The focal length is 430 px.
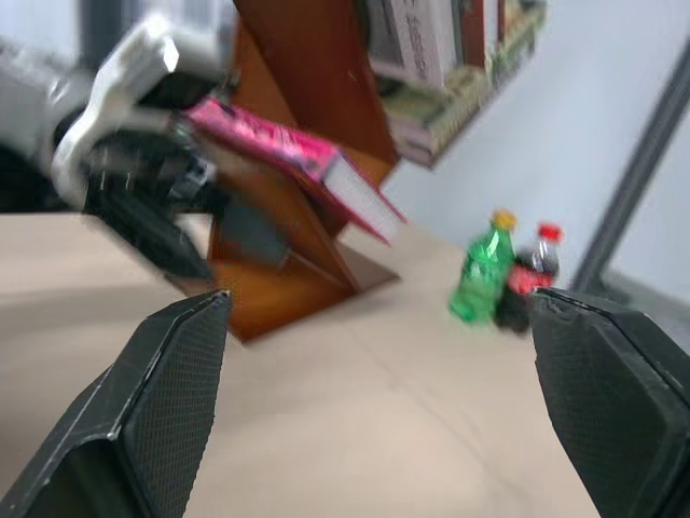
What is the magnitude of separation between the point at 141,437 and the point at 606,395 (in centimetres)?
7.3

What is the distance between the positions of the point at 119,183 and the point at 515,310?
485 millimetres

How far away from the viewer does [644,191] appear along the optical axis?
75.0 cm

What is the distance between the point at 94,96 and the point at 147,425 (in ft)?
0.72

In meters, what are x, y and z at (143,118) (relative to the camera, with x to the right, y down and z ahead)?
(-0.108, -0.077, 0.233)

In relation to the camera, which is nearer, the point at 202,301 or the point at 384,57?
the point at 202,301

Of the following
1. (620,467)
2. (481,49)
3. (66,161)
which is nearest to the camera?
(620,467)

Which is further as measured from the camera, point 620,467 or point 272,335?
point 272,335

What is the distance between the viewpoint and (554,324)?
0.09 m

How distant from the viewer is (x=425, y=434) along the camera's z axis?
378mm

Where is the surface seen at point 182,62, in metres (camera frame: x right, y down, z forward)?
(-0.075, -0.094, 0.203)

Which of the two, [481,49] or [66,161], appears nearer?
[66,161]

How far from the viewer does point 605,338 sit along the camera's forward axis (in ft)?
0.23

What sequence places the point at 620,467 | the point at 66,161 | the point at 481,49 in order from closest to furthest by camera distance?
1. the point at 620,467
2. the point at 66,161
3. the point at 481,49

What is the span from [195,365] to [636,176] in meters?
0.89

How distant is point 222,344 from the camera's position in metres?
0.09

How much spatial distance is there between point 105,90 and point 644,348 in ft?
0.81

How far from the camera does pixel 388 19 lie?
35.5 cm

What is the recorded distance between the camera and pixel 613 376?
0.221 ft

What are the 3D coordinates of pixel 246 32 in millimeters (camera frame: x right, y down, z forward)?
(-103, -250, 471)

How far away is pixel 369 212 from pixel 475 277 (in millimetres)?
227

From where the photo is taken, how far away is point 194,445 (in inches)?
3.06

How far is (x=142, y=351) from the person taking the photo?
6.9cm
